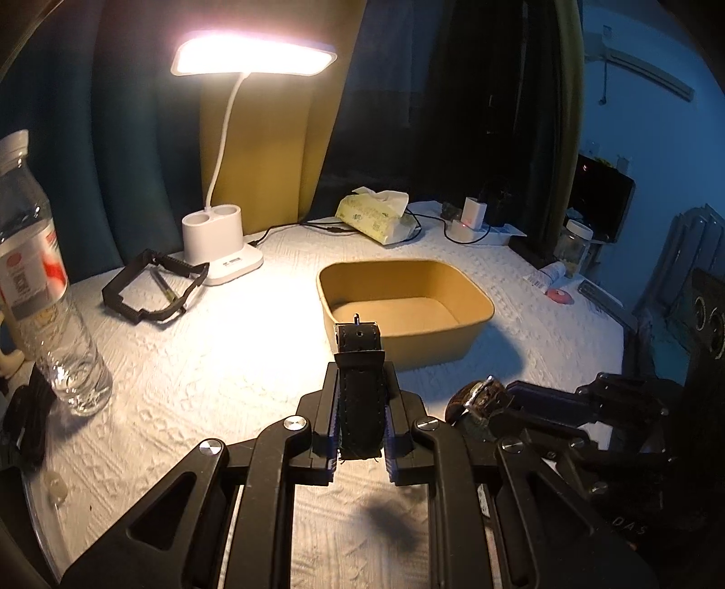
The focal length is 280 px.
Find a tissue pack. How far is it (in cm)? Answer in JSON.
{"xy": [376, 213], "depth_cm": 44.4}
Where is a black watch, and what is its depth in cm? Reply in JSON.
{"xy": [359, 381], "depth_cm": 9.5}
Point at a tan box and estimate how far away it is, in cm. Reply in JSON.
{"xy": [408, 313], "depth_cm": 31.2}
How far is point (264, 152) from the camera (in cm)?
37.2
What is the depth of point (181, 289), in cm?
30.1
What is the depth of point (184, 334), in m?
0.24
